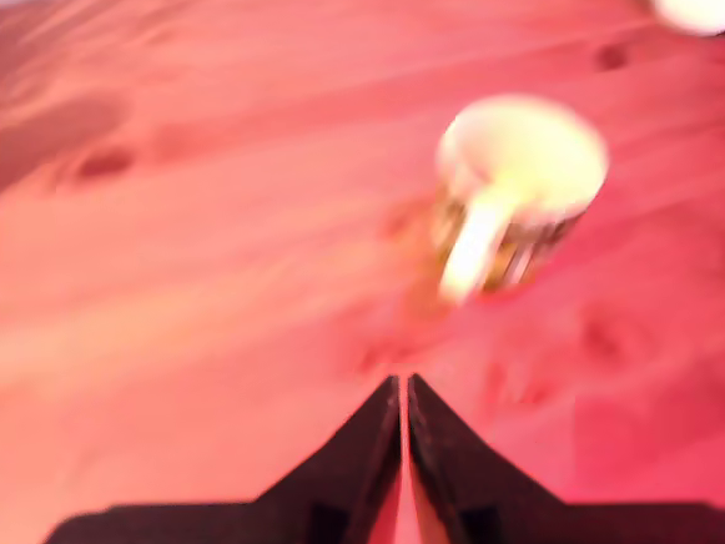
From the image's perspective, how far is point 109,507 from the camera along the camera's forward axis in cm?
25.6

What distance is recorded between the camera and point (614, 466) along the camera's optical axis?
27.8cm

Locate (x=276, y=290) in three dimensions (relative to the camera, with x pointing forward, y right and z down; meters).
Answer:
(0.325, -0.049, 0.010)

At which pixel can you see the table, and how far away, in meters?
(165, 277), 0.325 meters

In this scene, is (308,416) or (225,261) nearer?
(308,416)

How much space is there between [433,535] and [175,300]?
25.2 centimetres

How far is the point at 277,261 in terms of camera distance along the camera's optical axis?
1.102ft

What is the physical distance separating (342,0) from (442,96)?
0.480 feet

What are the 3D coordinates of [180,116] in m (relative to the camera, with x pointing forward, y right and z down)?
(0.400, -0.128, -0.109)

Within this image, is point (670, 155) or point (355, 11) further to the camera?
point (355, 11)

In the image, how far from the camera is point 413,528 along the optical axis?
258 mm

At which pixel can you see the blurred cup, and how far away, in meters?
[519,176], 0.308 meters

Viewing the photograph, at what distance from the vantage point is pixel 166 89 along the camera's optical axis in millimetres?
416

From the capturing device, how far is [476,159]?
0.31 metres

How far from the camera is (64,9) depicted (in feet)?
1.52

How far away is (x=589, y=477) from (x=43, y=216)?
0.34 metres

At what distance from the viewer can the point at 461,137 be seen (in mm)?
299

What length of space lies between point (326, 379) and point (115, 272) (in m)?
0.14

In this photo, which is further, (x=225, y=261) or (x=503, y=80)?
(x=503, y=80)
